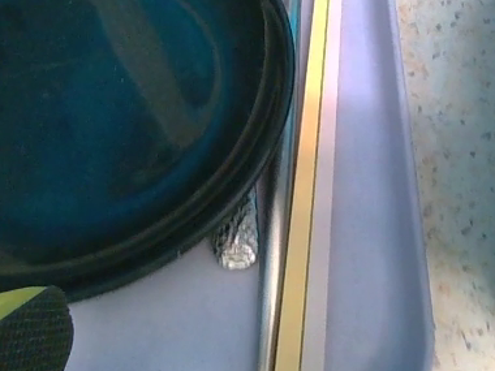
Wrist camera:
Centering the claw on the pale lavender tray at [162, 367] means moving it 1.7 in to the left and 2.0 in down.
For the fingertips to be even with the pale lavender tray, the arm must advance 1.1 in.
